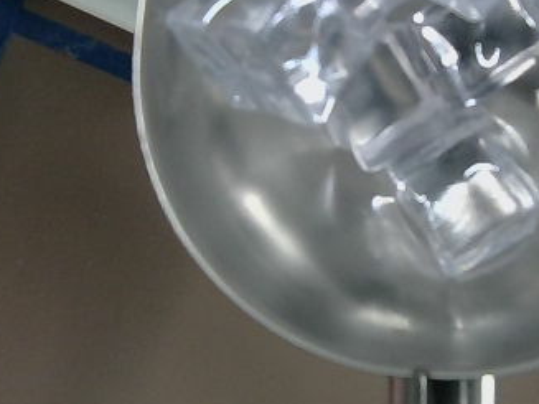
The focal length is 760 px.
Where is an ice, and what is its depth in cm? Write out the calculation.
Pixel: (472, 202)
Edges: (416, 228), (524, 171)
Size in the image = sqrt((524 - 416)^2 + (228 - 171)^2) = 122 px
Real size: about 2.2 cm
Depth = focal length * real size / size in the image = 760 * 2.2 / 122 = 13.7 cm
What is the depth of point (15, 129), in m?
0.284
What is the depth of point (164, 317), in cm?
30.8
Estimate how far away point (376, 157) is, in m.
0.141
